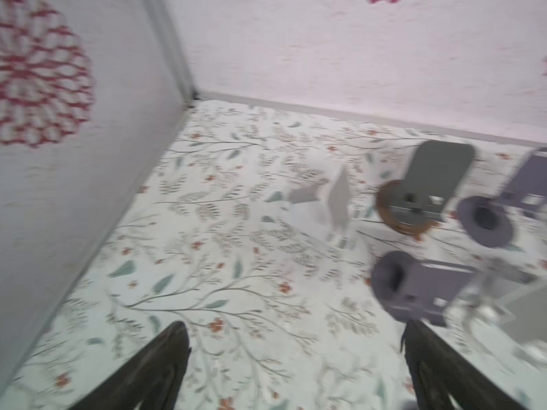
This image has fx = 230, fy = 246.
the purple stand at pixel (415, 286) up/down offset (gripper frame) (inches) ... down by 3.4
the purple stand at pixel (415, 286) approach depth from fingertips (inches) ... 4.3
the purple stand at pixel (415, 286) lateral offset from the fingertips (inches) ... right by 4.7
